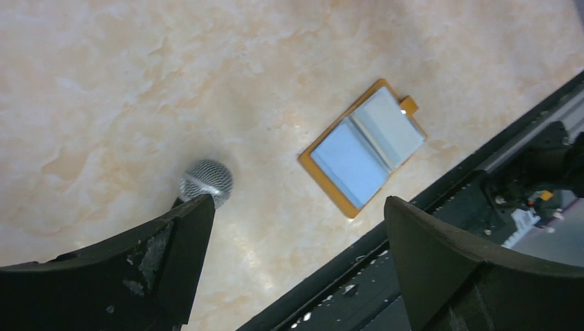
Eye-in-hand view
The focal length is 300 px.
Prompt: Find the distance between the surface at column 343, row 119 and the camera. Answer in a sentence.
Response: From the viewpoint of this photo, the surface at column 343, row 119 is 36.6 cm away.

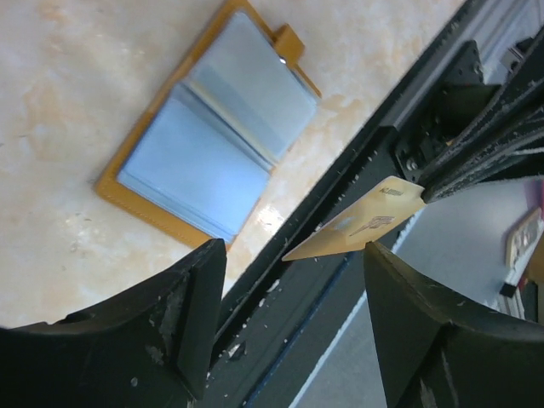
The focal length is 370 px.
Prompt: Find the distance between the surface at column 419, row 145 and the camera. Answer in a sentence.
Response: From the viewpoint of this photo, the surface at column 419, row 145 is 40.4 cm away.

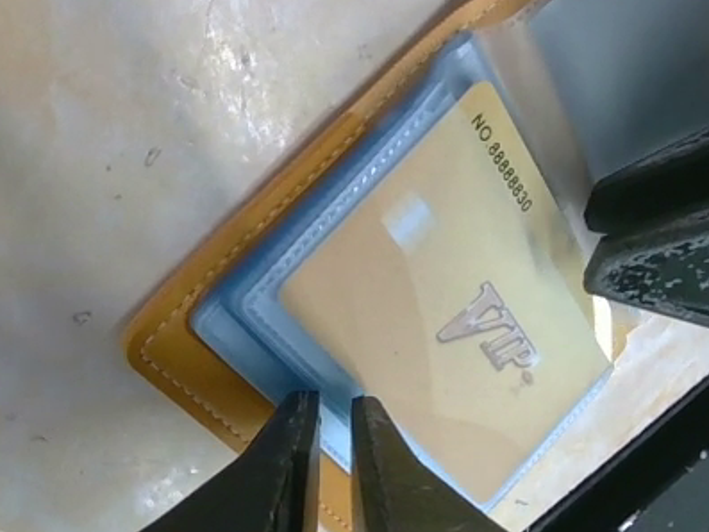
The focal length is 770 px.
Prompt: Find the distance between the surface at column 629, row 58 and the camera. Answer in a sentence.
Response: From the viewpoint of this photo, the surface at column 629, row 58 is 15.9 cm away.

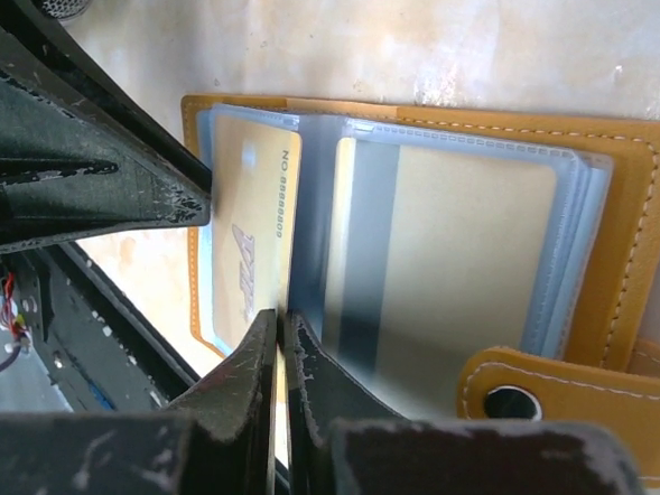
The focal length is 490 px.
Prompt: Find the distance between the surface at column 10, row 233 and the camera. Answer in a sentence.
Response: From the viewpoint of this photo, the surface at column 10, row 233 is 14.9 cm away.

